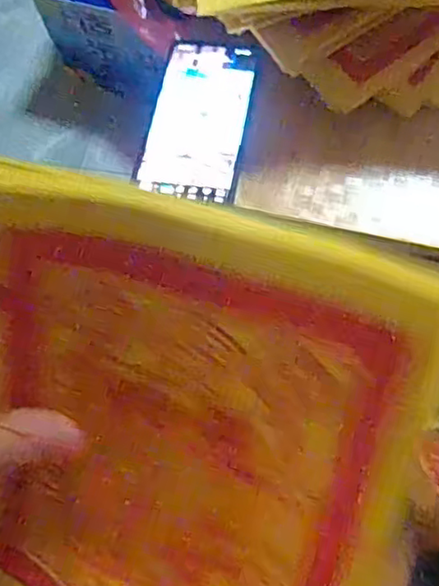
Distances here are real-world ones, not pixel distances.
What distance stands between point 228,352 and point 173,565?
0.124 metres

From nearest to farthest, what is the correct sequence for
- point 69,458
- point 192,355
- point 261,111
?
point 69,458
point 192,355
point 261,111

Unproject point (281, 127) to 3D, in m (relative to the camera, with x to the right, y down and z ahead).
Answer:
(0.047, -0.126, 0.476)

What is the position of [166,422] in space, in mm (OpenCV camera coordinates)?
(-32, 77, 417)

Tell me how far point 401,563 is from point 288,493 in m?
0.080

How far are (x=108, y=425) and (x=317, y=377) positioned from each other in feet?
0.480

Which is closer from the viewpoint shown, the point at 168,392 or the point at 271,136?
the point at 168,392

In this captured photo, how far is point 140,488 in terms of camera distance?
403 millimetres

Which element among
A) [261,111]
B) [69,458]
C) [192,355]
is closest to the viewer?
[69,458]

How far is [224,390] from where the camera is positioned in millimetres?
436

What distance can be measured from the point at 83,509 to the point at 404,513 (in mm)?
204

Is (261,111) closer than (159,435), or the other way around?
(159,435)

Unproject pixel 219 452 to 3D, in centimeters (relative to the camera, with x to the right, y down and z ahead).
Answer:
(0.1, 9.7, 43.0)

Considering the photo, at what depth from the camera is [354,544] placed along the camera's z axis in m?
0.437

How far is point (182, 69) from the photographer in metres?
0.499

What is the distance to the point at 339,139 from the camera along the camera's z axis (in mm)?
486

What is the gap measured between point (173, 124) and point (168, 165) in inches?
1.46

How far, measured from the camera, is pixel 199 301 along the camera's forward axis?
1.385 ft

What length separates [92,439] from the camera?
386 millimetres

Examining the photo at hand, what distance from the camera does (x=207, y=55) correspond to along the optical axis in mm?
499

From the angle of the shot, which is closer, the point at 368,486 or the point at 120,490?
the point at 120,490

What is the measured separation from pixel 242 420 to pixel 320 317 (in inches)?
3.38

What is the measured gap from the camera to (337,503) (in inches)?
17.46
